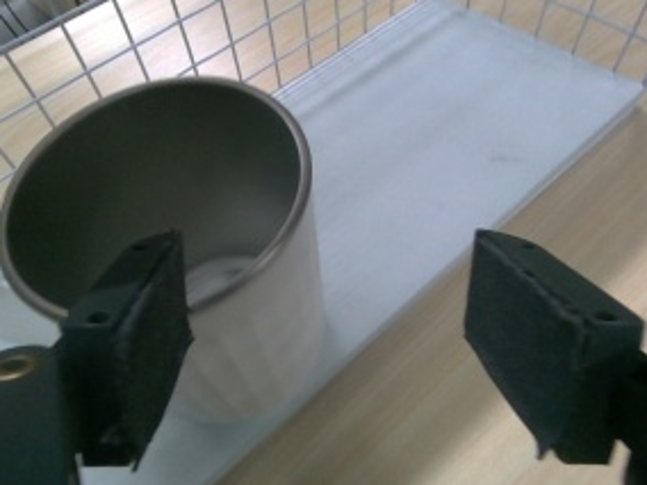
farthest of point (99, 372) and point (575, 1) = point (575, 1)
farthest of point (577, 397) and point (274, 301) = point (274, 301)
farthest of point (511, 385) and point (203, 467) = point (203, 467)
point (577, 397) / point (579, 153) distance (mm) = 229
point-to-point distance point (511, 385)–point (203, 467) (mm) = 140
distance camera to point (579, 153) (mm) = 269
